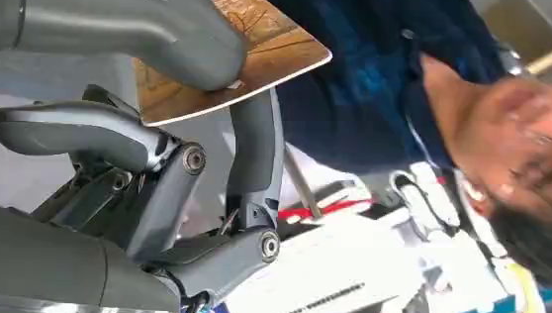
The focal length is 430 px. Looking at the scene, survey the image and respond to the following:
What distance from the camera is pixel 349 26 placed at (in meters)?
0.61

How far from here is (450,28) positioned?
638 millimetres

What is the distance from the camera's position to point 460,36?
63.6 cm

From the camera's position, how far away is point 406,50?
60.6 cm

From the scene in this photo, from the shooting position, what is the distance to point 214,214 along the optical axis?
1098mm

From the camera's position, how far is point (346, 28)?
61.0 centimetres

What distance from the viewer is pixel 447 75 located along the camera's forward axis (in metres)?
0.60

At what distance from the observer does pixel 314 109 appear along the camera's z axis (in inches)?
23.52

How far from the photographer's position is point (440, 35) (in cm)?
62.9
